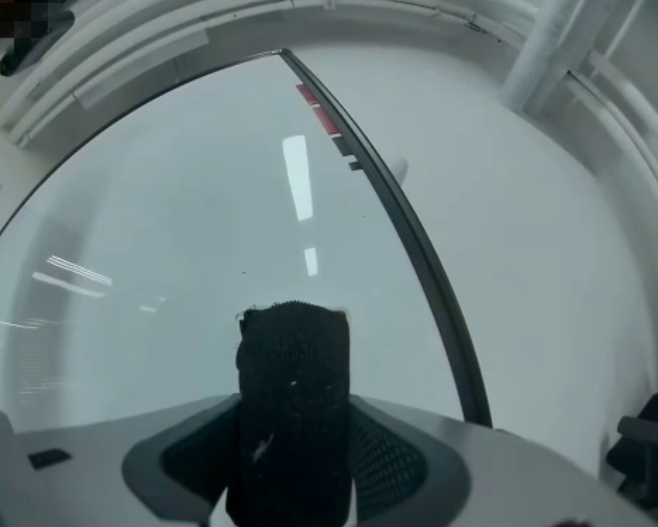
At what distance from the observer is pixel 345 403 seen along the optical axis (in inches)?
3.15

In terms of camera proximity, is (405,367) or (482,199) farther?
(482,199)

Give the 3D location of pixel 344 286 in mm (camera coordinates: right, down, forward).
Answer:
(11, 16, 150)

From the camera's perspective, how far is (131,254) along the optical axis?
0.153 metres

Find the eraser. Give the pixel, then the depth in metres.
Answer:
(292, 412), 0.073 metres

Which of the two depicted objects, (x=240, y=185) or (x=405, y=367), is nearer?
(x=405, y=367)

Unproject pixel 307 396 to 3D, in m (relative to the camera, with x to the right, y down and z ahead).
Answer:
(-0.007, 0.055, 0.077)

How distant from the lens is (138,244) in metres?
0.157

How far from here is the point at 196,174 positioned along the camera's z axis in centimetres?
18.9

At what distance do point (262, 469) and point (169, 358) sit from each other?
0.371ft

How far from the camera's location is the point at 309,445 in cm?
6.8

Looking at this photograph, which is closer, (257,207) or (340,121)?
(257,207)

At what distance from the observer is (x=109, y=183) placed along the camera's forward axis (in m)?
0.191

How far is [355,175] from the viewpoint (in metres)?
0.188

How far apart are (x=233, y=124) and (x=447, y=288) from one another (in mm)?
279

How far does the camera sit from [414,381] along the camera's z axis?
127mm

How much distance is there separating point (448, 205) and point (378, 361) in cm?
14.9

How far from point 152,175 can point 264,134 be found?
0.137 metres
